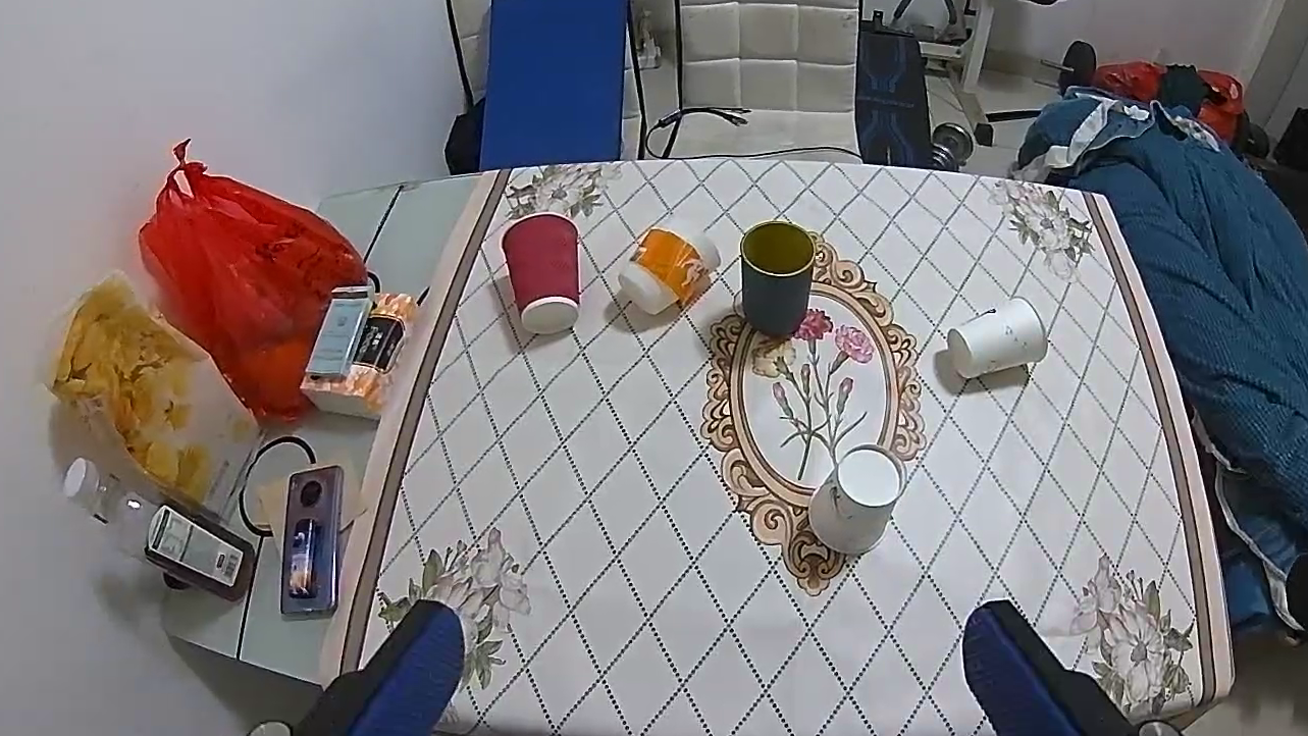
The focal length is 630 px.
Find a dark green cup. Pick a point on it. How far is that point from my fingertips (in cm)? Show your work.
Where the fingertips would meet: pixel (706, 583), depth ≈ 13.1 cm
Dark green cup: pixel (777, 275), depth ≈ 53.8 cm
Ahead = object depth − fingertip depth = 53.8 − 13.1 = 40.7 cm
Right of the fingertips ≈ 6.1 cm
Down from the fingertips ≈ -16.0 cm
Straight-line distance = √(ahead² + right² + down²) = √(40.7² + 6.1² + (-16.0)²) = 44.2 cm
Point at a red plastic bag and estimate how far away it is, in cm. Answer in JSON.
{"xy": [236, 280], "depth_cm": 51.9}
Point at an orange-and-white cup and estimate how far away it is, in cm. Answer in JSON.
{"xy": [667, 267], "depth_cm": 59.9}
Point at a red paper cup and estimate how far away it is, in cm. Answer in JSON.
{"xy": [541, 270], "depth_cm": 60.7}
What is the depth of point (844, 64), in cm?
118.4
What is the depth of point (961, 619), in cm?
48.3
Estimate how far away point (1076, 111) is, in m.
1.438
